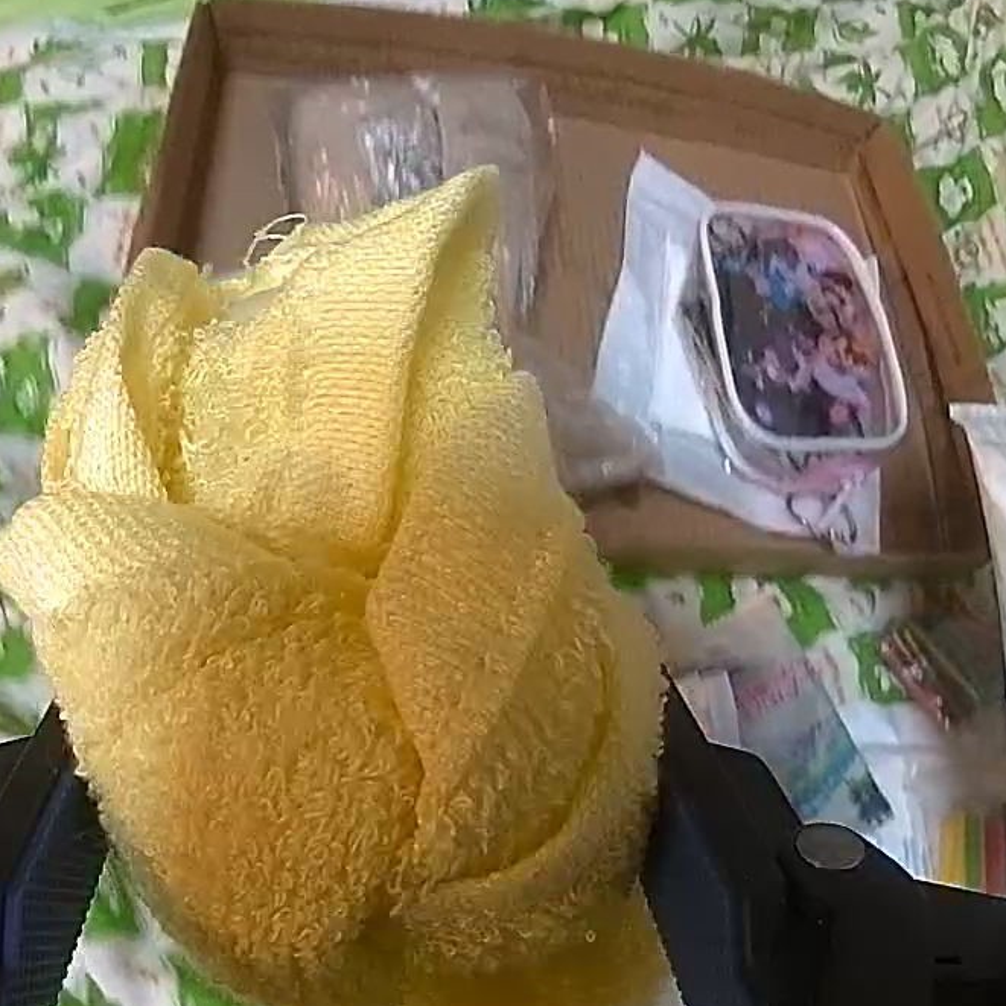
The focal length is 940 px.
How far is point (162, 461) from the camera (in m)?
0.101
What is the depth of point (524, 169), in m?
0.309
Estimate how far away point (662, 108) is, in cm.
36.0
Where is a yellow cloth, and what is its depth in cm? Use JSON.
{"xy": [347, 664], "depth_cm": 8.7}
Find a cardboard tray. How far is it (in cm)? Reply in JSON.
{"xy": [737, 134], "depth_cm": 36.6}
